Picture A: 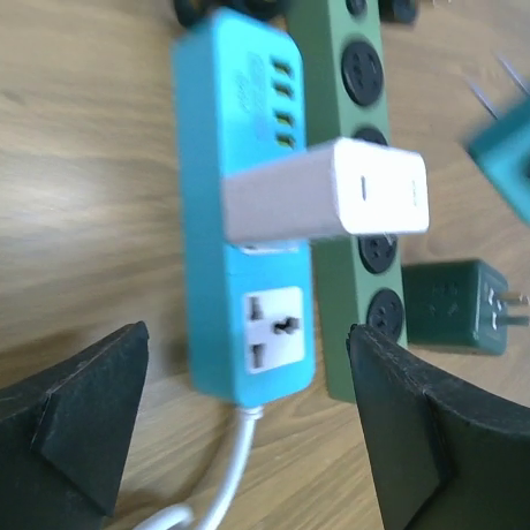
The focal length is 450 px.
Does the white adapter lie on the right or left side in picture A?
right
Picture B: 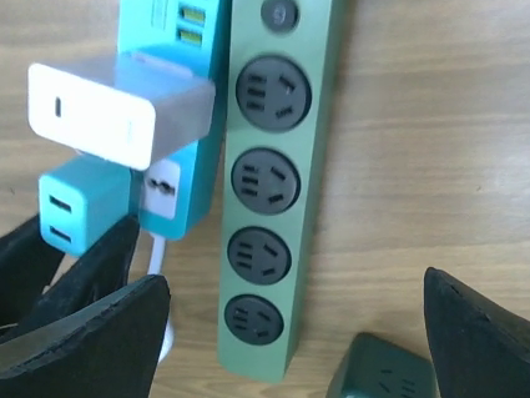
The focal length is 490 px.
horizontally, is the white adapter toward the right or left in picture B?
left
